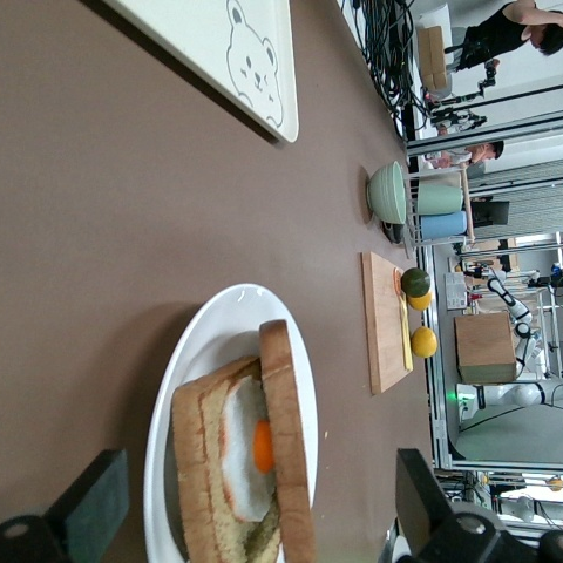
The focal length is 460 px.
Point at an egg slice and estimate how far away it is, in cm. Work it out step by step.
Location: (244, 428)
Endpoints: (239, 381), (253, 521)
Size in pixels = sqrt((253 - 239)^2 + (521 - 381)^2) = 141 px
True size: about 8.7 cm
Distance = focal length * true size / size in pixels = 460 * 8.7 / 141 = 28.4 cm
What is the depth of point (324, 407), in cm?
53.9
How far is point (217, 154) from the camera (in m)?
0.36
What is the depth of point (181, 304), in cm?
30.2
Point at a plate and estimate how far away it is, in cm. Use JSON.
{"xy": [221, 334], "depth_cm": 31.0}
